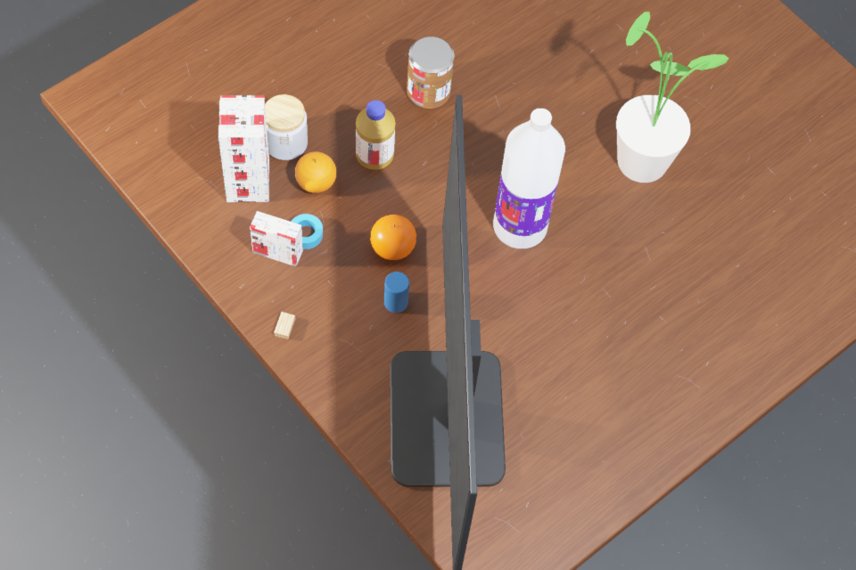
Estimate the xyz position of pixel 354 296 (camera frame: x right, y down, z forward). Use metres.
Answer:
(-0.116, 0.018, 2.492)

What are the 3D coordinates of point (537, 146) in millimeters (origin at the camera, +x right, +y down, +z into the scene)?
(160, -203, 2317)

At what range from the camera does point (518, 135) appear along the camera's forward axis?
7.658 feet

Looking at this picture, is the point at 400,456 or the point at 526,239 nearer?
the point at 400,456

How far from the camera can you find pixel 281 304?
2480mm

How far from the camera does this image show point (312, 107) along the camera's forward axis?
2.656 metres

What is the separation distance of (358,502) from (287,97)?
0.845 meters

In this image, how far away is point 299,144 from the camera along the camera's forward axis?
2.574m

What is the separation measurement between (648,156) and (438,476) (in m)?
0.615

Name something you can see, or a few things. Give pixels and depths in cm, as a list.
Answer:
- jar (286, 126): 252.1 cm

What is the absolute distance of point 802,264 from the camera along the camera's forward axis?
2.556 metres

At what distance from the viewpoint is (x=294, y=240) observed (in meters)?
2.440

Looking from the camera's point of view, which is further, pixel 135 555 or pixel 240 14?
pixel 135 555

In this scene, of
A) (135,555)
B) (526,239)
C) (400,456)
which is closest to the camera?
(400,456)

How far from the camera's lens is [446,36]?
273.7cm

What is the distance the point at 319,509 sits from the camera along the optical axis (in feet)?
9.786

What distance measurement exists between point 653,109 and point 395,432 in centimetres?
67.4

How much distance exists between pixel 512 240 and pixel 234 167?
45.4 centimetres
